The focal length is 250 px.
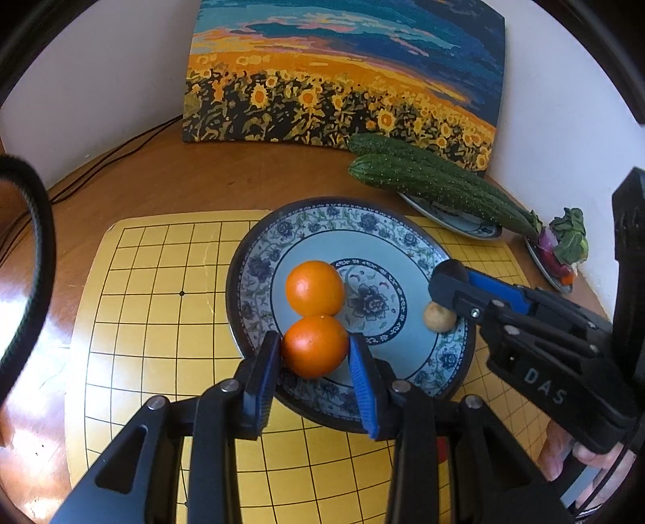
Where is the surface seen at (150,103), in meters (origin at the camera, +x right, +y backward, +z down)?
(-0.250, -0.250, -0.265)

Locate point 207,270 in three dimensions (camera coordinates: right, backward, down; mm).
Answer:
(-73, -163, -3)

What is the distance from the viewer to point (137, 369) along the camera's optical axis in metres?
0.114

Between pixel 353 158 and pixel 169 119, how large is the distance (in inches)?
11.75

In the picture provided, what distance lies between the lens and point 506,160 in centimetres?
36.2

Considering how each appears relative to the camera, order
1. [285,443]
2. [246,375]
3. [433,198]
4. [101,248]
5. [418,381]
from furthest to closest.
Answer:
[433,198]
[101,248]
[418,381]
[285,443]
[246,375]

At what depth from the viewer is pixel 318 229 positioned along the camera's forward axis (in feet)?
0.630

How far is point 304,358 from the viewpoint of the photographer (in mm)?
108

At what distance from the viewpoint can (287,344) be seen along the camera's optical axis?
0.370ft

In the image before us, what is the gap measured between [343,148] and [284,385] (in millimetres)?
307

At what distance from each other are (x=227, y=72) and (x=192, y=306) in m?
0.288

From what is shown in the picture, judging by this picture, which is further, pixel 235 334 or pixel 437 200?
pixel 437 200

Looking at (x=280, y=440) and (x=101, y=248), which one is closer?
(x=280, y=440)

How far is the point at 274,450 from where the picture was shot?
106 mm

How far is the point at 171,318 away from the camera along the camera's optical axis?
138 mm

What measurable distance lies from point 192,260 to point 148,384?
0.093 m

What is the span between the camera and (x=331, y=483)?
99 millimetres
